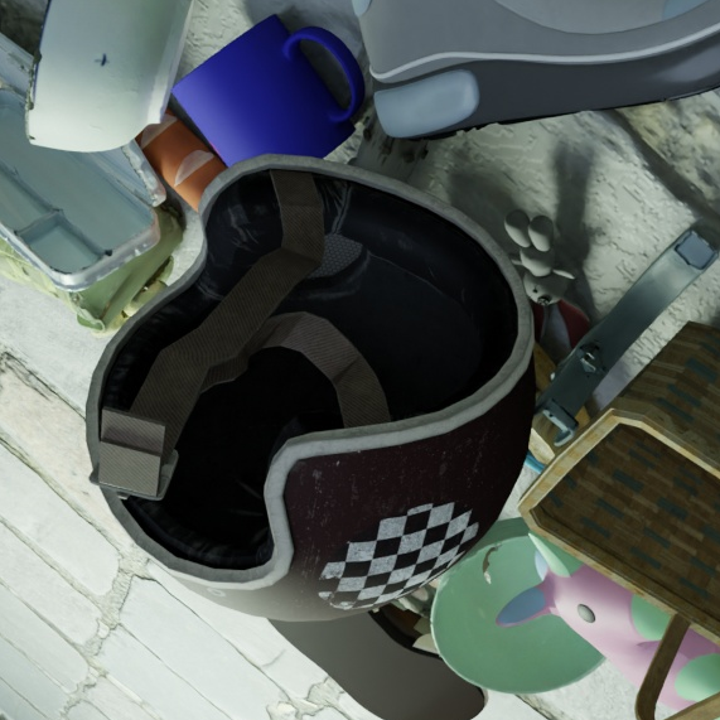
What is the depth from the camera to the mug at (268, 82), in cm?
71.1
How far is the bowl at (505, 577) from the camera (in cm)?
90.4
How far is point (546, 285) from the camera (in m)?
0.706
